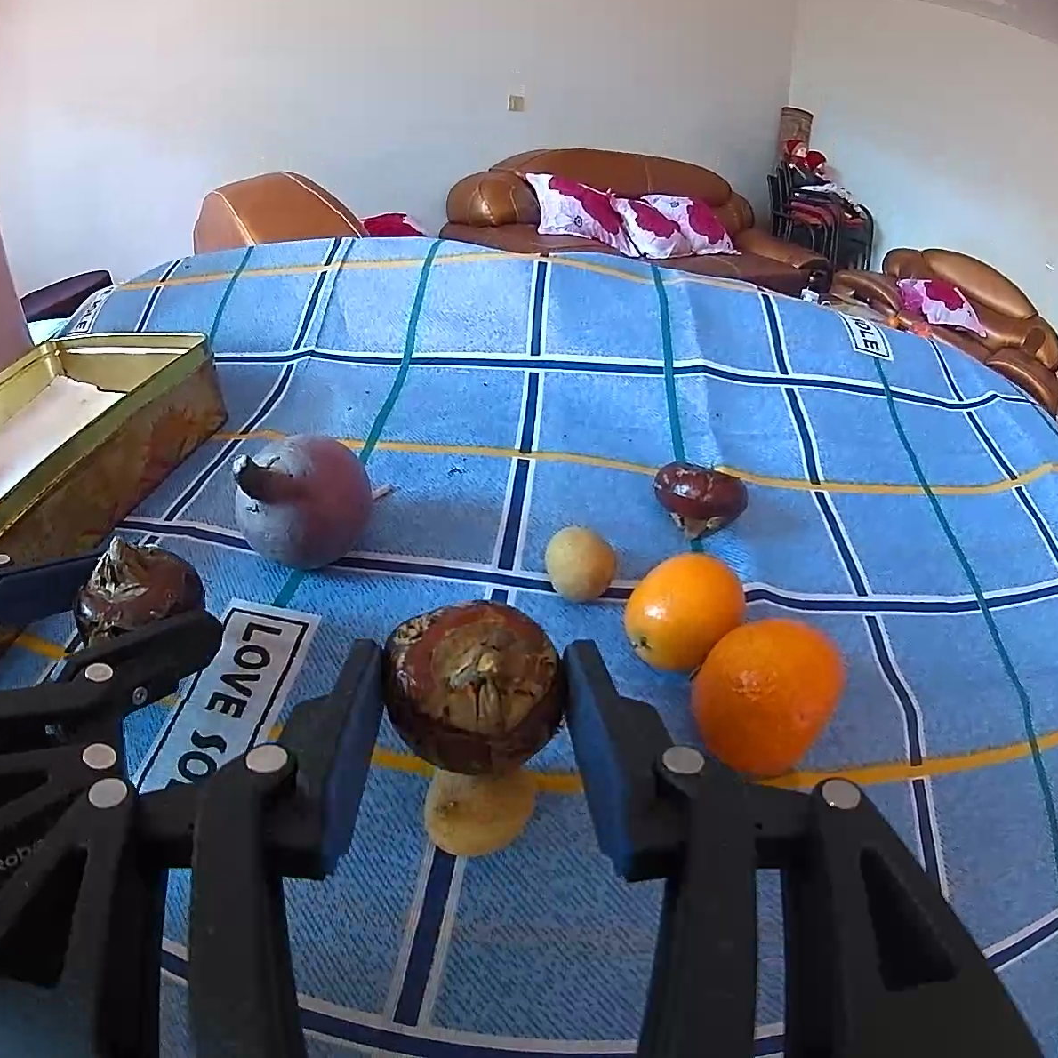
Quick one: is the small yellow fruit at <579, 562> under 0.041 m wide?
Yes.
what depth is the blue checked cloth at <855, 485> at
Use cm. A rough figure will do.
Roughly 23 cm.
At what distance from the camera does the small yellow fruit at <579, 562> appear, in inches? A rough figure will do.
Roughly 7 in.
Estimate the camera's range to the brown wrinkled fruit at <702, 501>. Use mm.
Roughly 201 mm.
